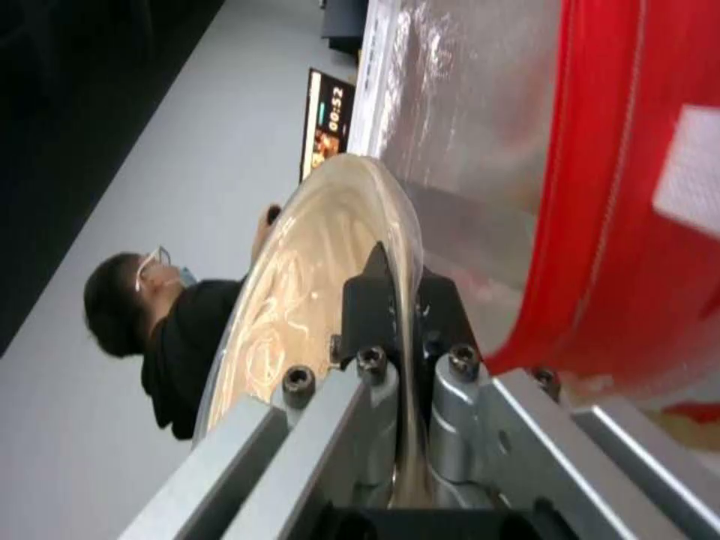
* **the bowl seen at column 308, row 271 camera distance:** 19 cm
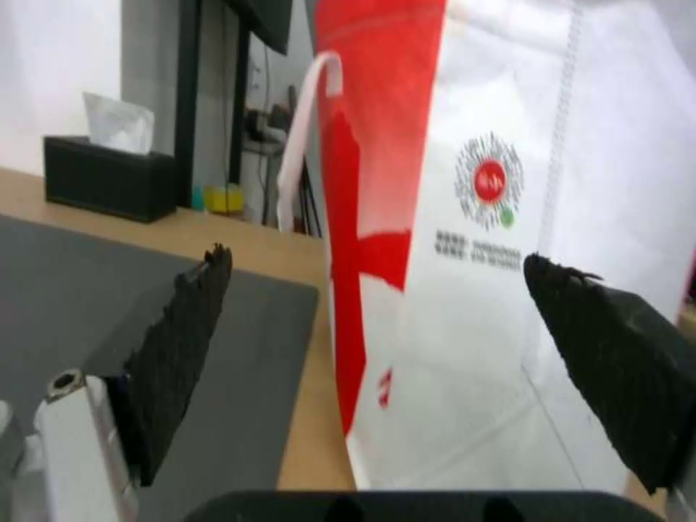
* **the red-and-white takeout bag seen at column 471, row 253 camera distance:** 23 cm
